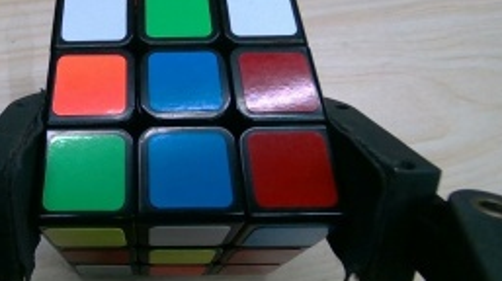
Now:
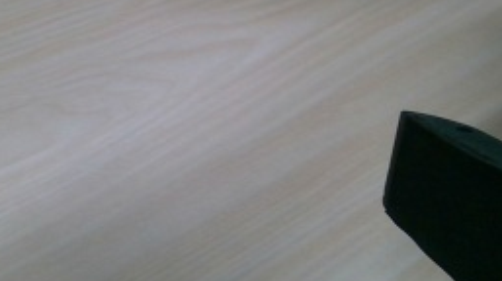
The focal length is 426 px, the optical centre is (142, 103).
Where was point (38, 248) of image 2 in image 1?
hidden
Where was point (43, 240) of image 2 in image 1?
hidden
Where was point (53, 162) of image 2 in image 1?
[452, 159]
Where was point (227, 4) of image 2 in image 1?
out of view
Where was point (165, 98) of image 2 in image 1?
out of view
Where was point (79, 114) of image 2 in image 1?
[477, 102]
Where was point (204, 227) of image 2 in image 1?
out of view
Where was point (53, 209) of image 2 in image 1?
hidden
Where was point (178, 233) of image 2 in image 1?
out of view
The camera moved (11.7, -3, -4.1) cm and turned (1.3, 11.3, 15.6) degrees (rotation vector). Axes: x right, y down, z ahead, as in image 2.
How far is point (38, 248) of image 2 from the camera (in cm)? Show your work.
Same point in image 1: hidden, so can't triangulate
Depth ≈ 17.6 cm
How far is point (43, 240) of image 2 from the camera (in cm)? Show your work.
Same point in image 1: hidden, so can't triangulate
Depth ≈ 17.8 cm
